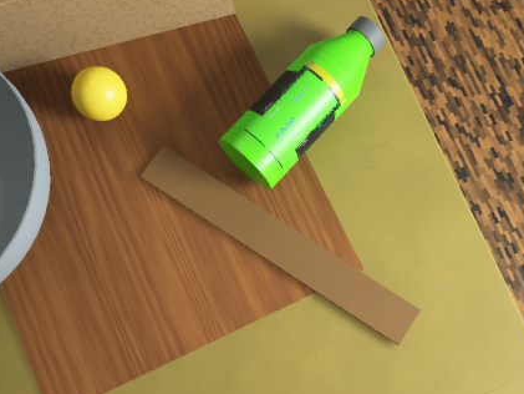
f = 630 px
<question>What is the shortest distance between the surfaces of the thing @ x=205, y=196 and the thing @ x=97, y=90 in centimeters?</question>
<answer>4.3 cm.</answer>
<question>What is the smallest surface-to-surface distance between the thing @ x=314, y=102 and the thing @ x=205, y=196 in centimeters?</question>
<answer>1.5 cm.</answer>
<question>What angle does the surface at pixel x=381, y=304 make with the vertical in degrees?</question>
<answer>90 degrees.</answer>
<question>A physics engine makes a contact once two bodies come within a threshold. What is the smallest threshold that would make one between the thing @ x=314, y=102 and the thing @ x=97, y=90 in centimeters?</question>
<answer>8.8 cm.</answer>
